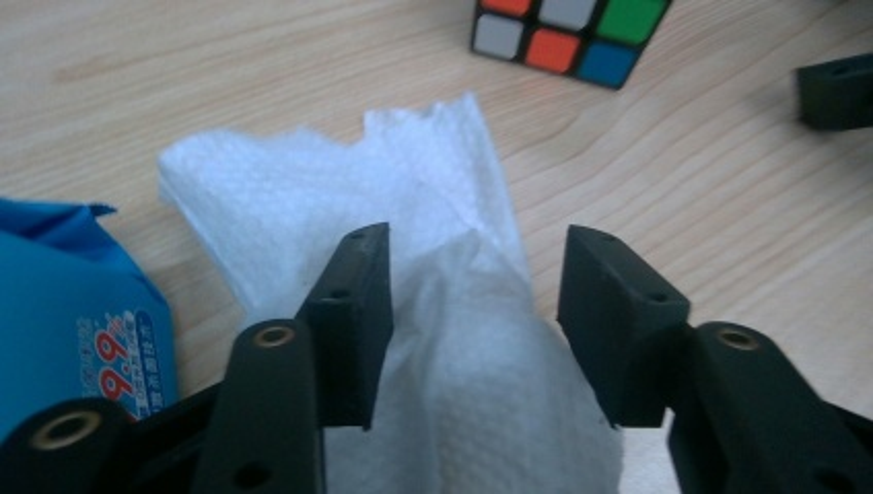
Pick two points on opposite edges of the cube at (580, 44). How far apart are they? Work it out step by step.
Real span ≈ 5.5 cm
Endpoints: (472, 44), (645, 44)
Span in pixels = 645 − 472 = 173 px
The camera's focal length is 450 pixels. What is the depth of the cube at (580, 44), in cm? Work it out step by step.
Depth = focal length × real span ÷ span in pixels = 450 × 5.5 ÷ 173 = 14.3 cm
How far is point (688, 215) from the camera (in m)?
0.14
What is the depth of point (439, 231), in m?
0.11
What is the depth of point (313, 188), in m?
0.11
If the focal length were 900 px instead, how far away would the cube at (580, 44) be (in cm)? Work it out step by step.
Depth = focal length × real span ÷ span in pixels = 900 × 5.5 ÷ 173 = 28.6 cm
